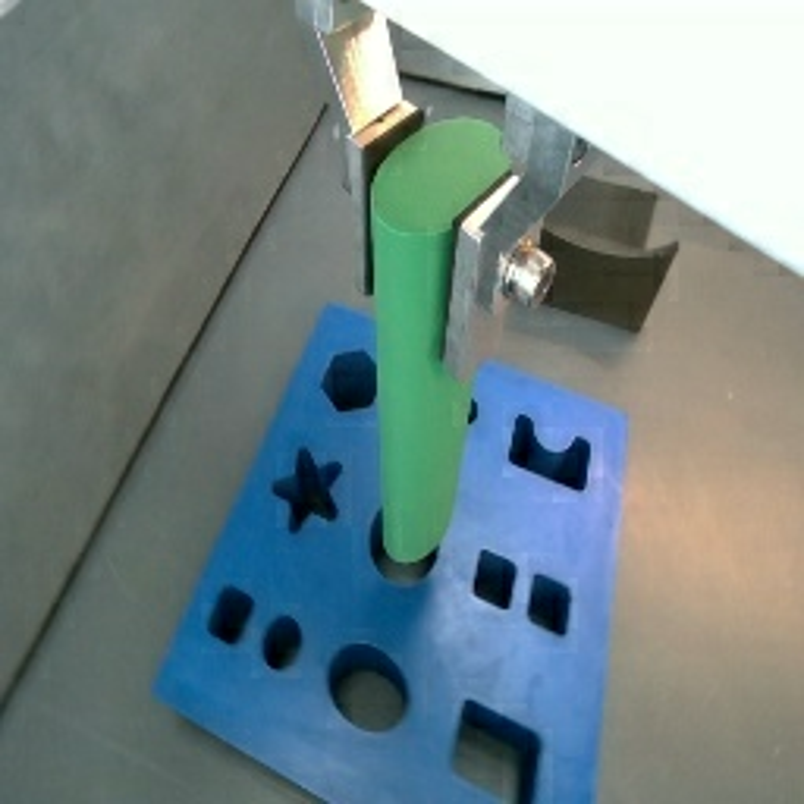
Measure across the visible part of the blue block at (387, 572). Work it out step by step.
Physical size ≈ 22.7 cm
Opposite edges: (232, 512), (604, 656)
Size in pixels = √((604 − 232)² + (656 − 512)²) = 399 px
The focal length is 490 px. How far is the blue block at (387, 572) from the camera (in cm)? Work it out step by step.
Distance from the camera = focal length × physical size / size in pixels = 490 × 22.7 / 399 = 27.9 cm
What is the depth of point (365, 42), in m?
0.123
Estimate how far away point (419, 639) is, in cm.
27.5
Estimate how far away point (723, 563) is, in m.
0.342
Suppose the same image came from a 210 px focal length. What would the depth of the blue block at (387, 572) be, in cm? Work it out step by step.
Distance from the camera = focal length × physical size / size in pixels = 210 × 22.7 / 399 = 11.9 cm
